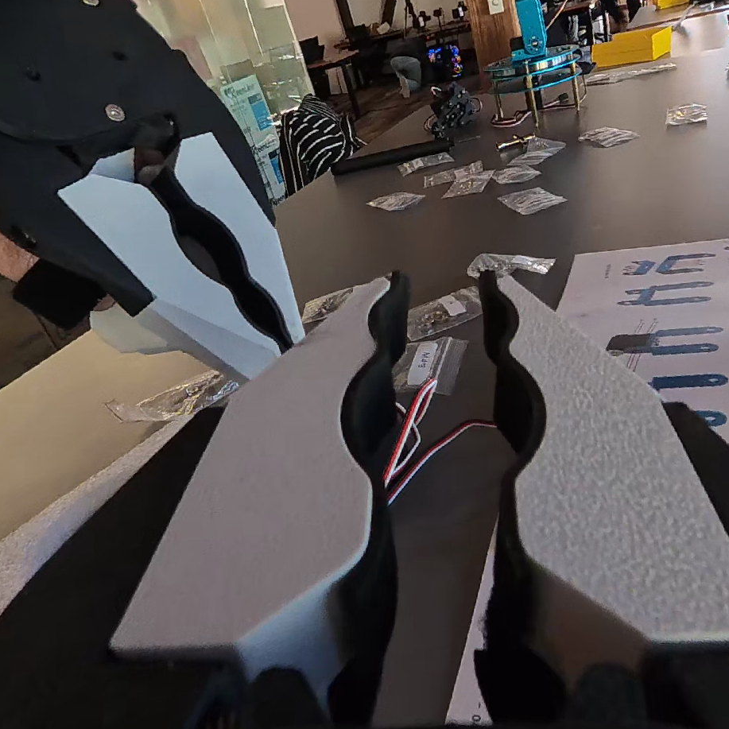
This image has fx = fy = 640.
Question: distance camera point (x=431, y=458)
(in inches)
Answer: about 11.0 in

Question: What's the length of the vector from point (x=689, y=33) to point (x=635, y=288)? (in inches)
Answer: about 125.6 in

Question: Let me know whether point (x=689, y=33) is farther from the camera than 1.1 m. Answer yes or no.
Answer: yes

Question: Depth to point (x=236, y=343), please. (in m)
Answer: about 0.222 m

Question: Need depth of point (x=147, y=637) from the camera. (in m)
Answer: about 0.070 m

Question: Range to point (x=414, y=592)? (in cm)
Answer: about 22.0 cm

